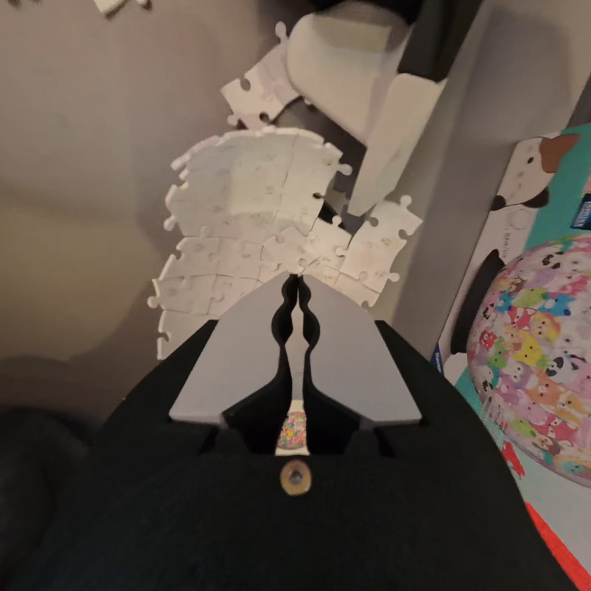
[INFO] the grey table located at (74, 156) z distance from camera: 15.1 centimetres
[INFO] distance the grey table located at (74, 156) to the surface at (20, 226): 5.6 centimetres
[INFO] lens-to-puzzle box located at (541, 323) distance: 14.1 centimetres
